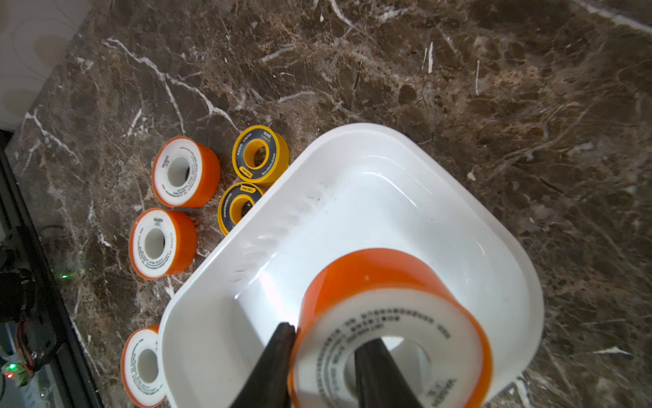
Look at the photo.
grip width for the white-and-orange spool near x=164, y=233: 3.1 inches
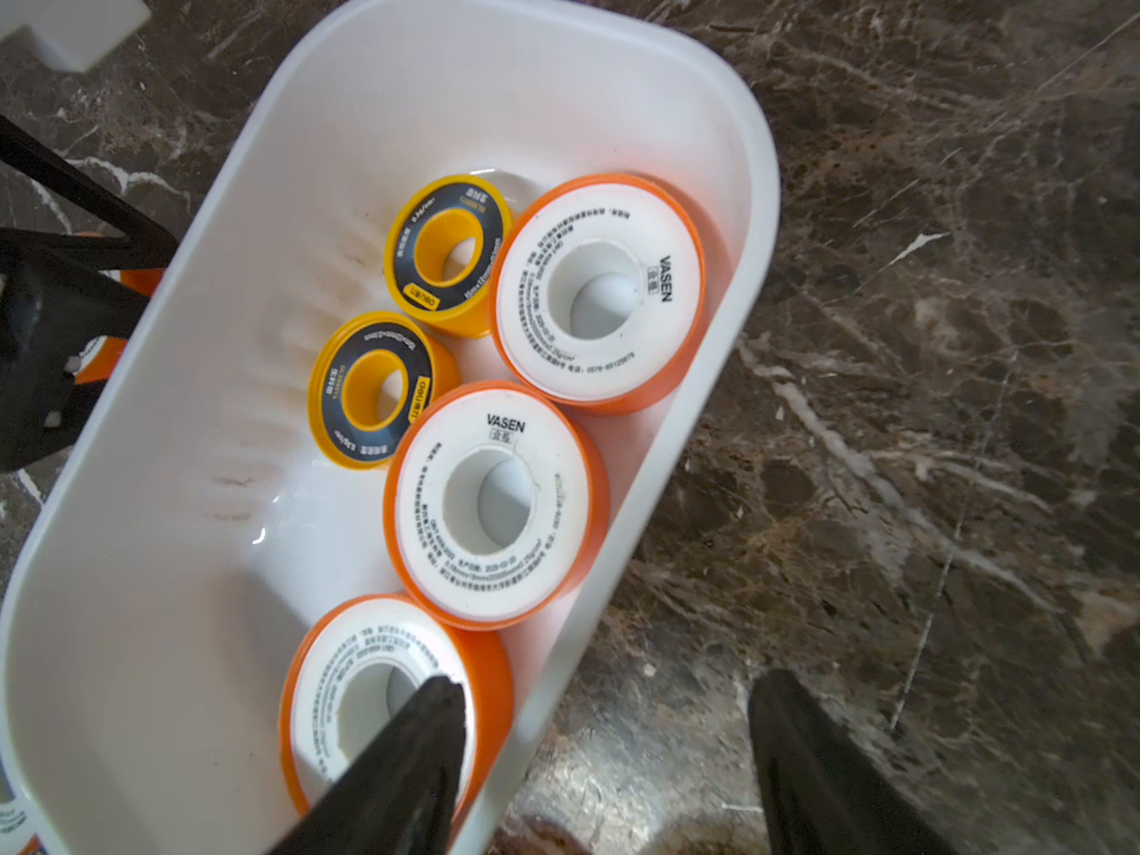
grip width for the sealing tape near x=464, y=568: 3.0 inches
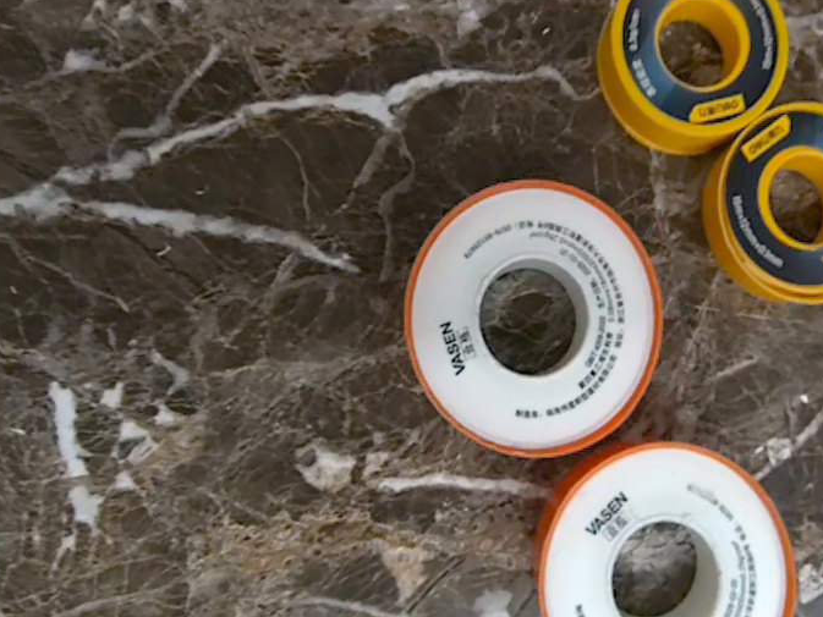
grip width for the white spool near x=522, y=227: 2.8 inches
